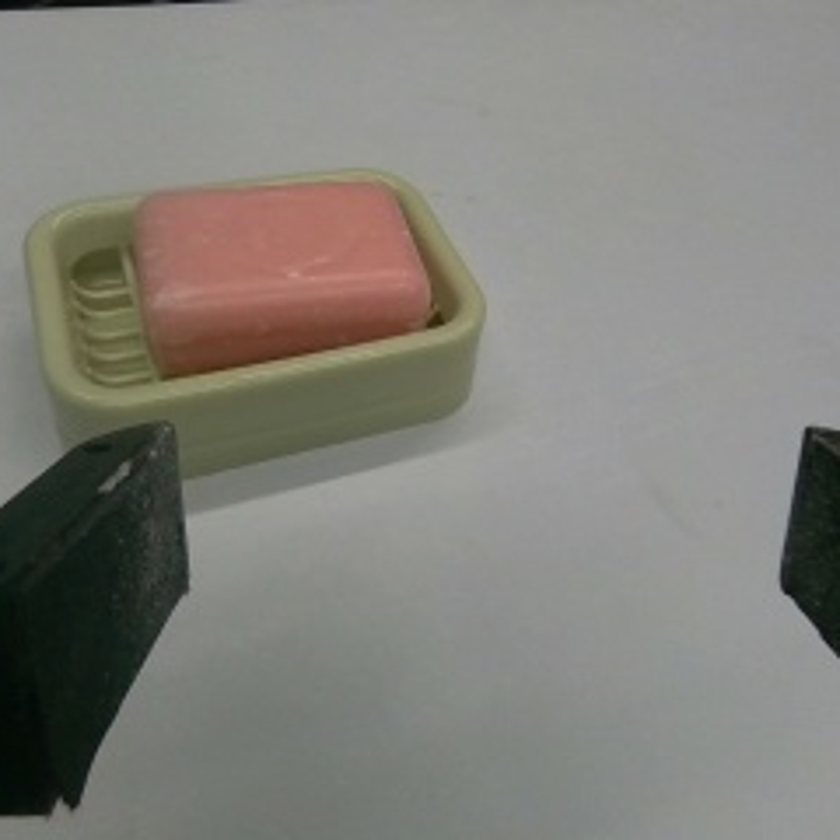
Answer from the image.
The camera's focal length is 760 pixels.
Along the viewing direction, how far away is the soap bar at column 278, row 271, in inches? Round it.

The soap bar at column 278, row 271 is at a depth of 8 inches.

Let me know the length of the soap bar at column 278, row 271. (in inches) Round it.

At its longest, the soap bar at column 278, row 271 measures roughly 3 inches.

